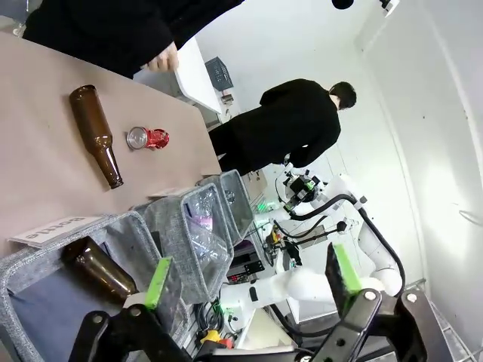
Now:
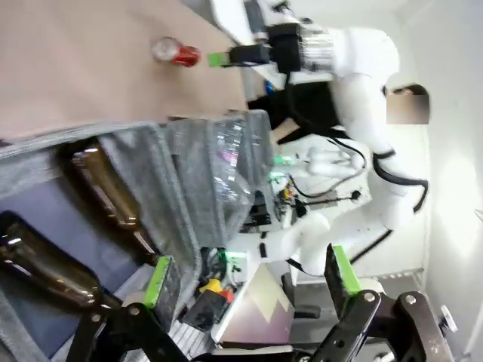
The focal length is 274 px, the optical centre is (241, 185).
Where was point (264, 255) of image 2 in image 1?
[255, 299]
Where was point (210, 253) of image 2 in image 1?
[206, 307]
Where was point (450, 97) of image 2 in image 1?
[416, 111]
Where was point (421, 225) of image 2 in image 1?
[414, 237]
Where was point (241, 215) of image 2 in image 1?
[223, 270]
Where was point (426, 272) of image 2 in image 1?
[429, 281]
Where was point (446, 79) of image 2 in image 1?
[409, 95]
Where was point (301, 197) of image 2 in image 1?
[289, 239]
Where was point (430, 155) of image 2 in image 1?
[409, 171]
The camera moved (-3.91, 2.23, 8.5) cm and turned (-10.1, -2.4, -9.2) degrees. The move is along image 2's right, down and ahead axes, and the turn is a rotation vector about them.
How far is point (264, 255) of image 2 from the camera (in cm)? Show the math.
Match in image 1: (255, 299)
Lens distortion: too large to triangulate
Estimated depth ≈ 97.0 cm
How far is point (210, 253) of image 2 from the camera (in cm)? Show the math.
Match in image 1: (206, 307)
Lens distortion: too large to triangulate
Estimated depth ≈ 86.3 cm
